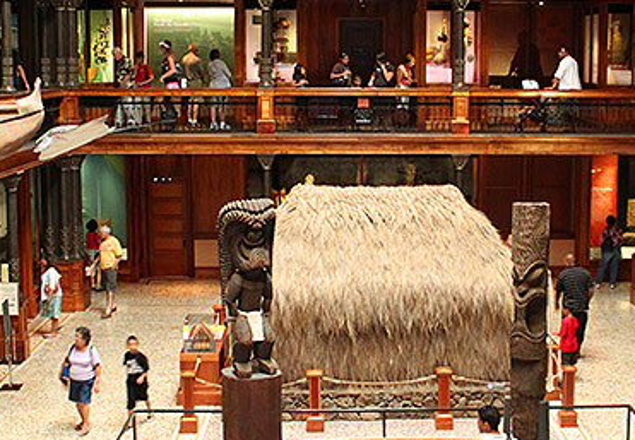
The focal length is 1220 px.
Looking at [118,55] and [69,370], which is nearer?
[69,370]

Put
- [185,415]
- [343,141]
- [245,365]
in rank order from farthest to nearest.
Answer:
[343,141]
[185,415]
[245,365]

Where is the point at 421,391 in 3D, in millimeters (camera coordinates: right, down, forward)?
(1334, 2186, 15581)

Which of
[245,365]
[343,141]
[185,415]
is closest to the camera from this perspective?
[245,365]

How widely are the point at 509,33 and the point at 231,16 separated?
19.2ft

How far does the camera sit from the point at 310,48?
25.5 meters

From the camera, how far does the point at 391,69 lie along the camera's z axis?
25.3 m

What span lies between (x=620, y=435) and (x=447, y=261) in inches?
122

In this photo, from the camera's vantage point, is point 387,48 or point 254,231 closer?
point 254,231

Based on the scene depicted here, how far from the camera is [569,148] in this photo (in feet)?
74.0

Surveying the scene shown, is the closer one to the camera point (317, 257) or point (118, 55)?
point (317, 257)

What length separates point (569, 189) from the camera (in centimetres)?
2555

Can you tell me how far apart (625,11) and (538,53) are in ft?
6.52

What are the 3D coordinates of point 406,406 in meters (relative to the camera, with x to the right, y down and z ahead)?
(1.14, 2.39, 15.62)

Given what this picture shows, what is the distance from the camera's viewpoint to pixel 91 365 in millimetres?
14792

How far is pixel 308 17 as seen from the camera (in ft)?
83.5

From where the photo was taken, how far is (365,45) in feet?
84.2

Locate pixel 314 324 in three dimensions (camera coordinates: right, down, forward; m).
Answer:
(-0.04, 1.31, 15.37)

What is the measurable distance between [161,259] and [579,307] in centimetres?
1055

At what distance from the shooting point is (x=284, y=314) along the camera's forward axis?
15320 millimetres

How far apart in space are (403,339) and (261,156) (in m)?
8.17

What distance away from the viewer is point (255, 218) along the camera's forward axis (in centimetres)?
1284

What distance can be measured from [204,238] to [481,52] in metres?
6.98
